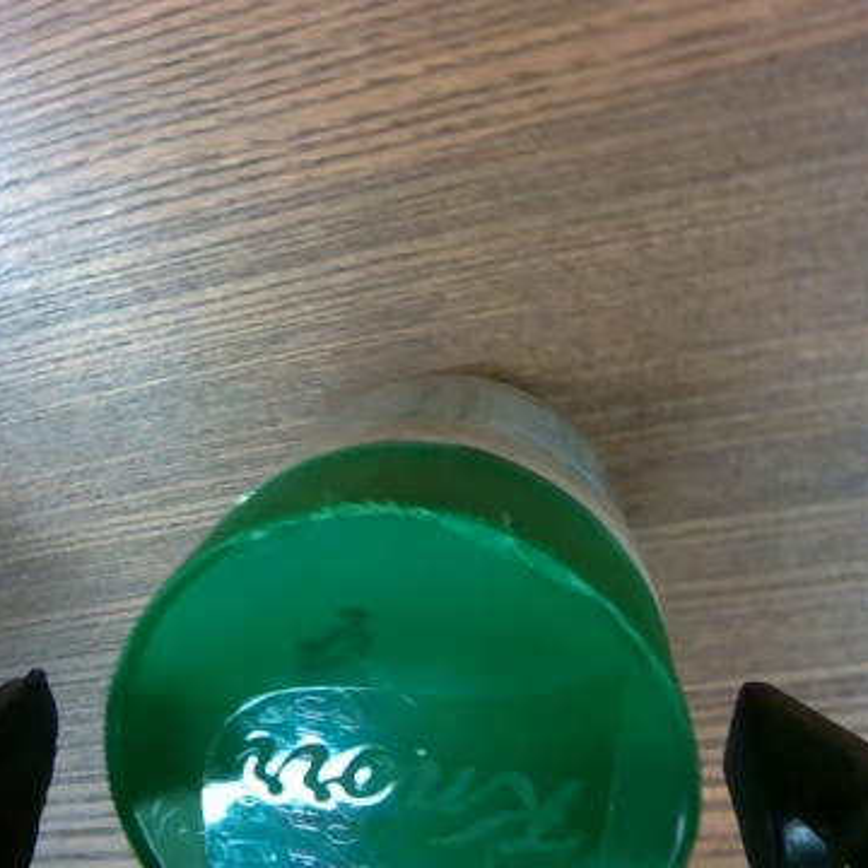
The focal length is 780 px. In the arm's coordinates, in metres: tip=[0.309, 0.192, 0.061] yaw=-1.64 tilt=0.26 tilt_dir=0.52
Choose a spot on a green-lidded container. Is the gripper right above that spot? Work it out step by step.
Green-lidded container: at (394, 695)
Where the gripper would land: (388, 719)
Gap right in the picture ≈ 0.003 m
Gap up in the picture ≈ 0.012 m
Picture right, in the arm's axes = (cos(yaw), sin(yaw)) = (cos(-1.64), sin(-1.64)) = (-0.069, -0.998)
Picture up, in the arm's axes = (-sin(yaw), cos(yaw)) = (0.998, -0.069)
Move = gap right · picture right + gap up · picture up = 0.003 · (-0.069, -0.998) + 0.012 · (0.998, -0.069) = (0.012, -0.004) m
New position = tip + move = (0.309, 0.192) + (0.012, -0.004) = (0.321, 0.188) m
Distance to move = √(0.012² + (-0.004)²) = 0.013 m
Lined up (within 0.02 m)? 0.013 < 0.02, so yes
